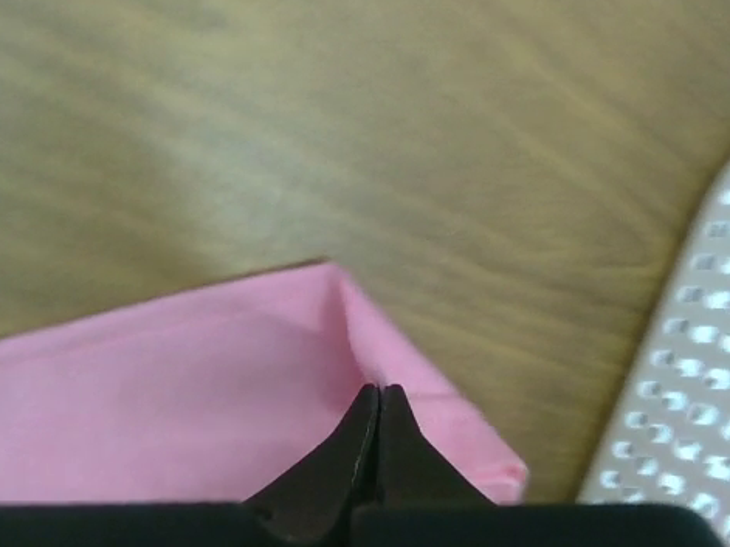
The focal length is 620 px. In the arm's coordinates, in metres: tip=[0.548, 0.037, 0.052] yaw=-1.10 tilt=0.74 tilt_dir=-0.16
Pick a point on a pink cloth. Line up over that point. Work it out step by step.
Pink cloth: at (189, 395)
Going straight down, the gripper lands at: (342, 365)
Gap right in the picture ≈ -0.041 m
Gap up in the picture ≈ -0.001 m
Picture right, in the arm's axes = (cos(yaw), sin(yaw)) = (cos(-1.10), sin(-1.10)) = (0.454, -0.891)
Picture up, in the arm's axes = (-sin(yaw), cos(yaw)) = (0.891, 0.454)
Move = gap right · picture right + gap up · picture up = -0.041 · (0.454, -0.891) + (-0.001) · (0.891, 0.454) = (-0.020, 0.036) m
New position = tip + move = (0.548, 0.037) + (-0.020, 0.036) = (0.528, 0.073) m
Length of the move = √((-0.020)² + 0.036²) = 0.041 m
Lined up to begin with (within 0.02 m)? 0.041 ≥ 0.02, so no
